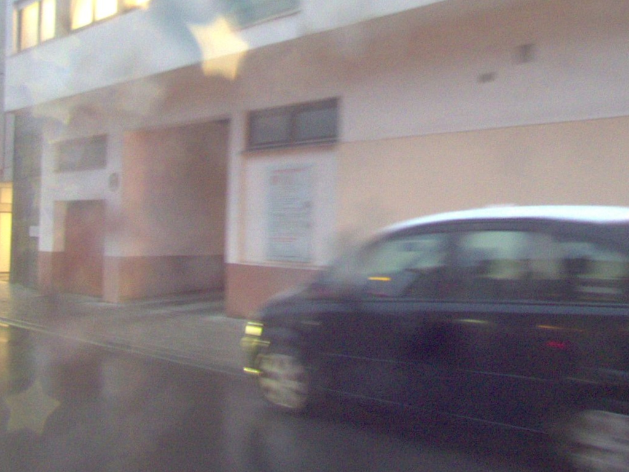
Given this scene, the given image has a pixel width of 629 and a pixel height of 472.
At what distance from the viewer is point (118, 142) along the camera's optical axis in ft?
42.1

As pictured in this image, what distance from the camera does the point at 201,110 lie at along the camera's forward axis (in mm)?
11042

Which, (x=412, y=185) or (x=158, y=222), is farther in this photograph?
(x=158, y=222)

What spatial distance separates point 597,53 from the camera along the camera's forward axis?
6.50m

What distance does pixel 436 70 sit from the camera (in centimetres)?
785

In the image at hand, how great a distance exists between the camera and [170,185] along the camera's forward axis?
537 inches

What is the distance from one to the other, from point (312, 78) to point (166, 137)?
17.5 ft

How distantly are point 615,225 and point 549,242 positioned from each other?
1.28 feet

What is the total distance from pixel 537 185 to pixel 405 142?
1.88 metres

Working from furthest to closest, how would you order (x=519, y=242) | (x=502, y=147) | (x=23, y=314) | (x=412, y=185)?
(x=23, y=314)
(x=412, y=185)
(x=502, y=147)
(x=519, y=242)

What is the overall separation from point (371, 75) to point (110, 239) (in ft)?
23.4

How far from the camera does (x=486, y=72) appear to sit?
733cm

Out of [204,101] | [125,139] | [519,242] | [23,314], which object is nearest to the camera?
[519,242]

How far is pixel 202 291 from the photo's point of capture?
14.3 m

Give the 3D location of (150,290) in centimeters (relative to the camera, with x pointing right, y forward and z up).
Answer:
(-351, 1331, -112)

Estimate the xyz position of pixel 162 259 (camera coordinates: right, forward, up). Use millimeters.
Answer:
(-3303, 13480, -493)

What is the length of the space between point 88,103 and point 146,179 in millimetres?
2146

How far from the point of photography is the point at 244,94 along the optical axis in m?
10.3

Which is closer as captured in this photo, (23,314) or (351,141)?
(351,141)

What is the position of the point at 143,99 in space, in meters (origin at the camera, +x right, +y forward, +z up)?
(-3.41, 12.24, 2.65)

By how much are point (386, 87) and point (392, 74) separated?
192mm

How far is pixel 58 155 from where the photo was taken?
14.7 metres

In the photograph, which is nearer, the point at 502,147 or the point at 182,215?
the point at 502,147
